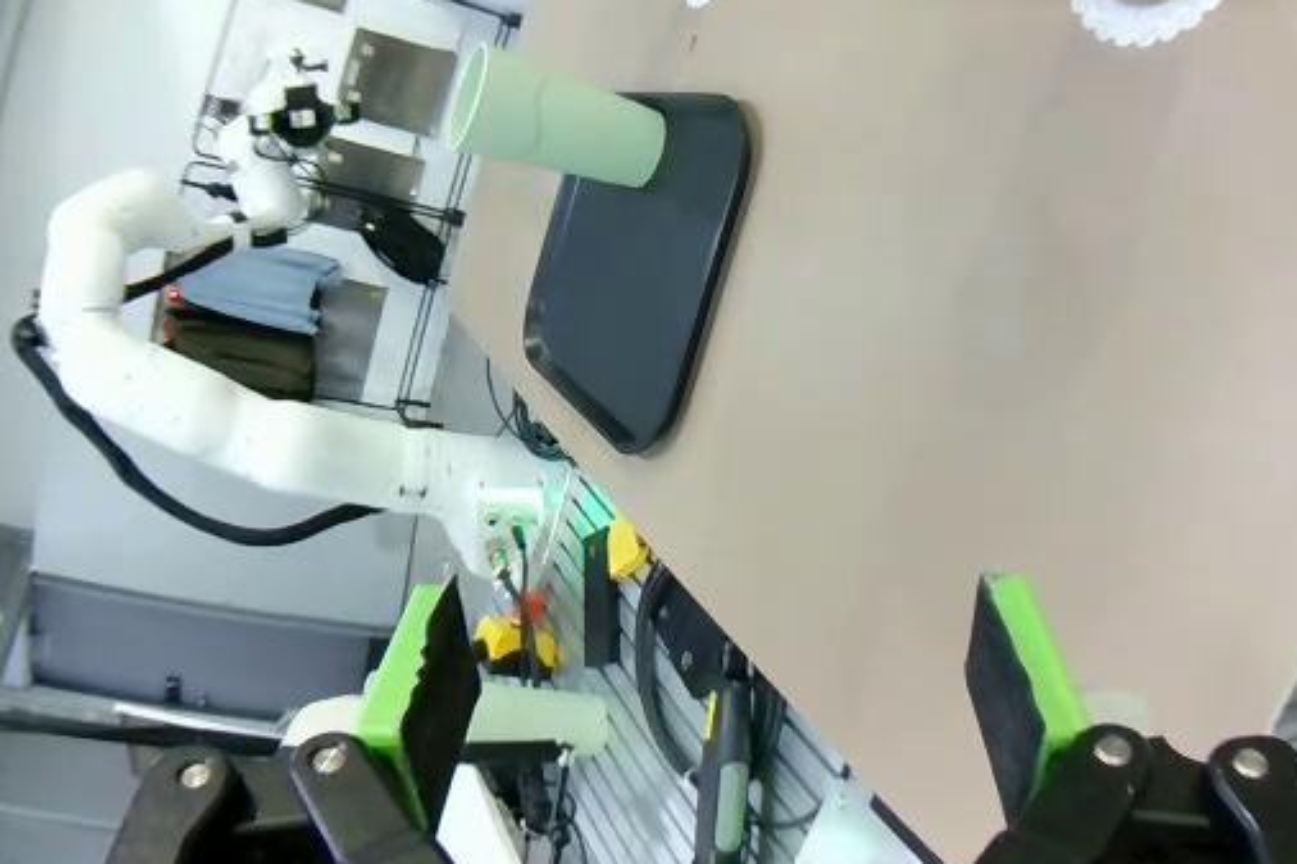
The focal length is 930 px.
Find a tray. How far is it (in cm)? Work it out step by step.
Pixel: (649, 278)
Edge pixels: (587, 418), (682, 93)
Size in pixels = √((682 − 587)² + (418 − 93)²) = 339 px
Real size ≈ 26.4 cm
Depth = focal length × real size ÷ size in pixels = 930 × 26.4 ÷ 339 = 72.4 cm
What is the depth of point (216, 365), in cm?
393.2
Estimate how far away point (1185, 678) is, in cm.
28.3
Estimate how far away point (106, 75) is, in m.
3.523
